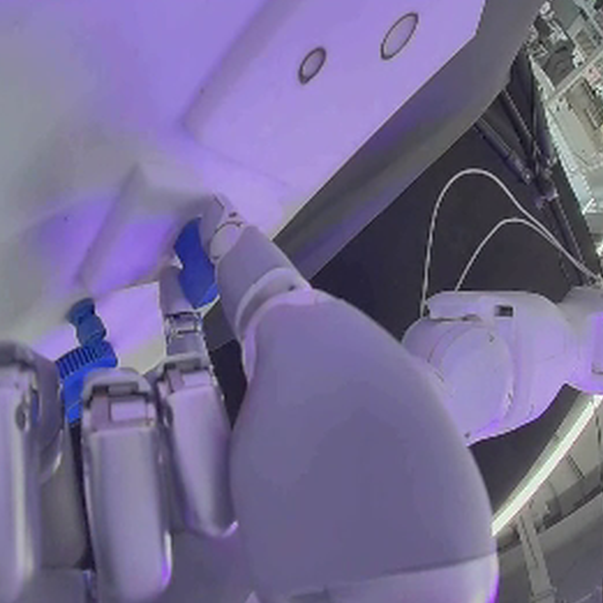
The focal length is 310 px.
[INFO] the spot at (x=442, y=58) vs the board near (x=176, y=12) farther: The spot at (x=442, y=58)
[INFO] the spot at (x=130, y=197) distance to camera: 9.3 cm
